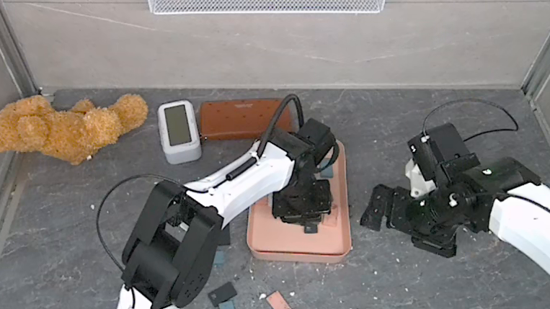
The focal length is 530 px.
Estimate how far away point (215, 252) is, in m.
0.617
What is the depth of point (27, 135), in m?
0.988
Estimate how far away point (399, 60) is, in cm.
120.7
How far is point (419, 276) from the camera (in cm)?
94.4
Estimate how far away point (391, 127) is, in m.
1.166
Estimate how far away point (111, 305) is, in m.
0.912
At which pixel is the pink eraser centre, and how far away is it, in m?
(282, 308), 0.897 m
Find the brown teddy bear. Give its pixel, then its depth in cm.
(76, 134), 100.8 cm
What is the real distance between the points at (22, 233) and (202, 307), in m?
0.381
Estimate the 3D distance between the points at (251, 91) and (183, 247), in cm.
68.1
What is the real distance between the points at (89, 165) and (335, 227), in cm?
52.1
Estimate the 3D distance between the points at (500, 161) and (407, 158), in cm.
49.2
